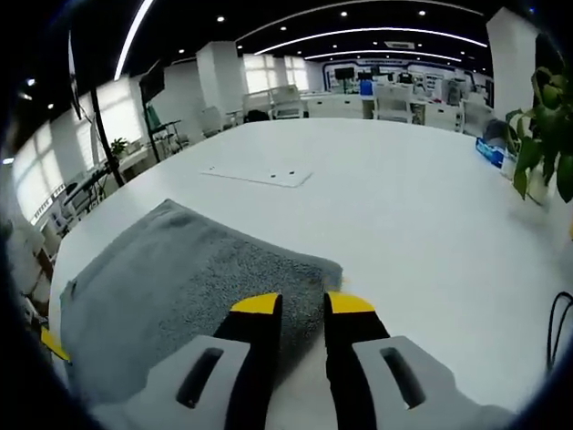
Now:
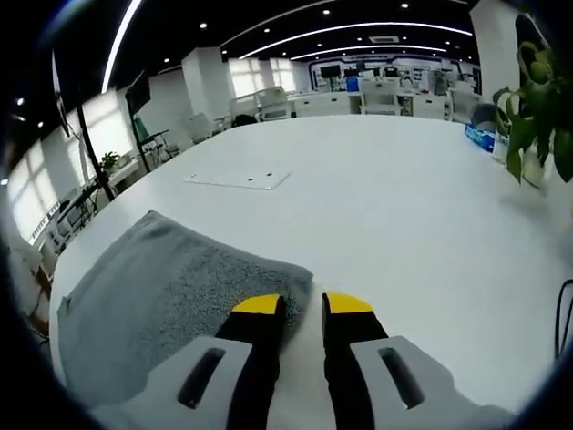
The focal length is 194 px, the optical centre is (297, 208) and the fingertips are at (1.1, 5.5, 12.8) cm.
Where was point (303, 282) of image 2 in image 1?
[335, 276]
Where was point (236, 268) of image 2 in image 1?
[267, 260]
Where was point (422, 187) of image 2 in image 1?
[435, 197]
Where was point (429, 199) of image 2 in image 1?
[441, 209]
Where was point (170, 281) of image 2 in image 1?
[196, 271]
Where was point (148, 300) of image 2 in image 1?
[170, 289]
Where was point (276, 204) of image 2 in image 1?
[301, 202]
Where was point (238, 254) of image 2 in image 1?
[268, 247]
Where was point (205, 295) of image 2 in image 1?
[236, 286]
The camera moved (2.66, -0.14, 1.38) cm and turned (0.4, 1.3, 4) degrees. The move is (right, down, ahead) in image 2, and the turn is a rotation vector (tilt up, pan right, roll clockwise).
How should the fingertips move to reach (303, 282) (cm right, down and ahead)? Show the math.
Match in image 1: (335, 276)
Lens distortion: too large to triangulate
Estimated depth ≈ 14.1 cm
Right of the camera ≈ 0.5 cm
Down from the camera ≈ 5.8 cm
From the fingertips = (right, down, depth) - fingertips = (0.5, 5.8, 14.1) - (1.1, 5.5, 12.8) = (-0.6, 0.3, 1.3) cm
Between the fingers? maybe
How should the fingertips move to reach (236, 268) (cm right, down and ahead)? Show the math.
Match in image 1: (267, 260)
Lens distortion: too large to triangulate
Estimated depth ≈ 16.4 cm
Right of the camera ≈ -5.5 cm
Down from the camera ≈ 5.5 cm
From the fingertips = (right, down, depth) - fingertips = (-5.5, 5.5, 16.4) - (1.1, 5.5, 12.8) = (-6.6, 0.0, 3.6) cm
Between the fingers? no
